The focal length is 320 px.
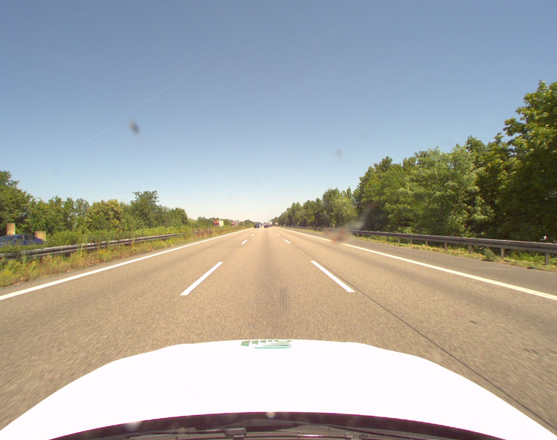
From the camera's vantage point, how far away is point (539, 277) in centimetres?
897

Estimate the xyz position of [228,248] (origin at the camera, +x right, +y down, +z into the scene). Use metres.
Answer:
(-3.23, 1.82, 19.91)

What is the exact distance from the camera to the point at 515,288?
7.43m

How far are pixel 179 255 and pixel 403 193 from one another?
23.8 metres

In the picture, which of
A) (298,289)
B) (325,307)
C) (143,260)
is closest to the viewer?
(325,307)

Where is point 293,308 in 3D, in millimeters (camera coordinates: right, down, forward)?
(259, 1577, 5690)

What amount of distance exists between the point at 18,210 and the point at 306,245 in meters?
42.0

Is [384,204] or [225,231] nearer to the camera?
[384,204]

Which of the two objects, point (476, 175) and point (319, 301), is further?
point (476, 175)

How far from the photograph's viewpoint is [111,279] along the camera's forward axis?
29.3 ft

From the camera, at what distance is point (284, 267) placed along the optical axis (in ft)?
36.7

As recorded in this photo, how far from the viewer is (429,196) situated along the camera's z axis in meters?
23.1

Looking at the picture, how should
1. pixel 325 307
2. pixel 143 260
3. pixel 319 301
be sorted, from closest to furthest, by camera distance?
pixel 325 307 → pixel 319 301 → pixel 143 260

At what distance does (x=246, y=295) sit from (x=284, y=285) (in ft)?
4.48

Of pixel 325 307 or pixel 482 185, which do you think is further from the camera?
pixel 482 185

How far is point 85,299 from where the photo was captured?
6.54 metres

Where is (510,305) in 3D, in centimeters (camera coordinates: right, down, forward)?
(420, 153, 597)

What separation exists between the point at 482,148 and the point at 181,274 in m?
24.3

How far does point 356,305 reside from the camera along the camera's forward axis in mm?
6036

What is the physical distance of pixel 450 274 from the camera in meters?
9.46

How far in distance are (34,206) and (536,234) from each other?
177 ft

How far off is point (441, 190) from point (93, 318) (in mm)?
22126

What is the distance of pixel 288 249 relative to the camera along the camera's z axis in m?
19.3
